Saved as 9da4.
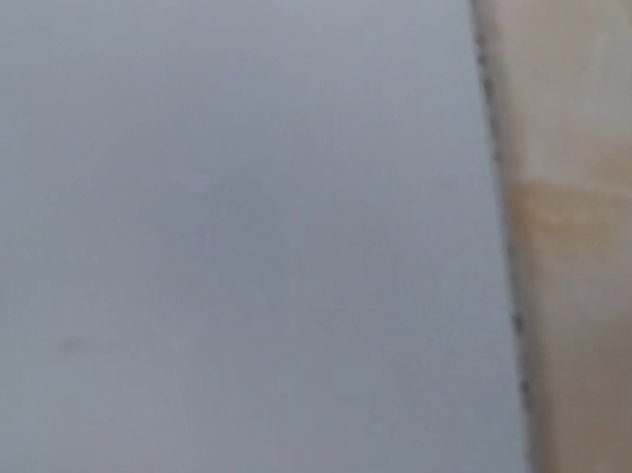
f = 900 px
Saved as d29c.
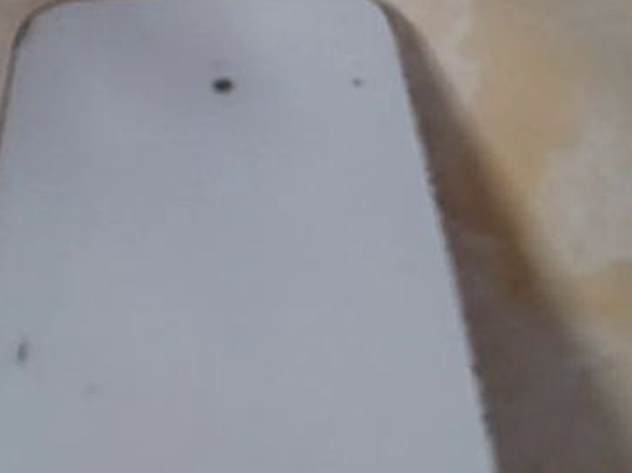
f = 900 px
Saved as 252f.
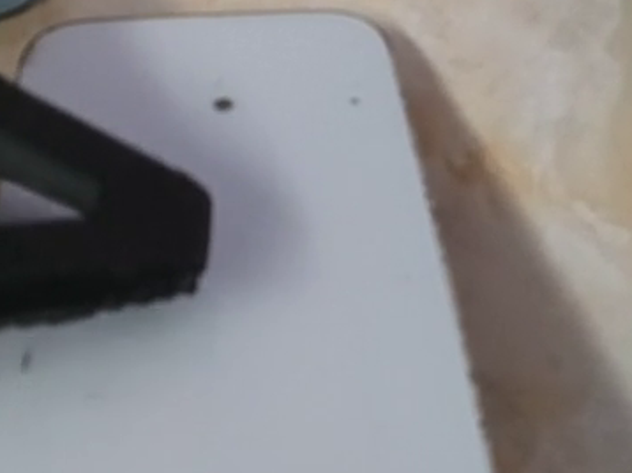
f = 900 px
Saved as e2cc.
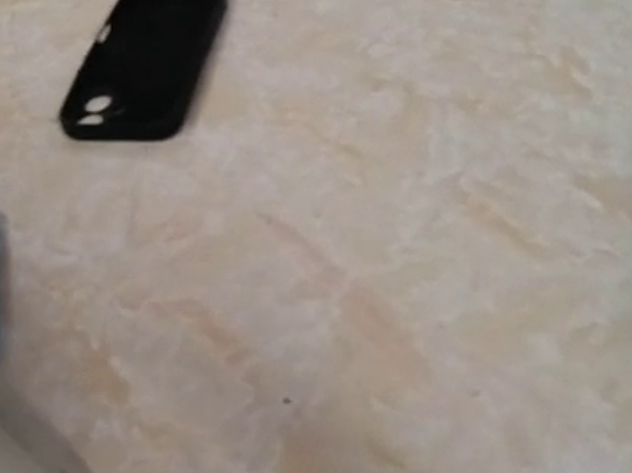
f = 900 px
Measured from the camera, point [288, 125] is 49.9 cm away.
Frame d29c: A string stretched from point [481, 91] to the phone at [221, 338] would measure 7.9 cm.
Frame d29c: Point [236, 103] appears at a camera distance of 14.9 cm.
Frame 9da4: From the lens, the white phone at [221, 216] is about 11.2 cm away.
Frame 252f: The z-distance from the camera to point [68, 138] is 11.9 cm.
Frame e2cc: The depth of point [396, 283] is 41.6 cm.
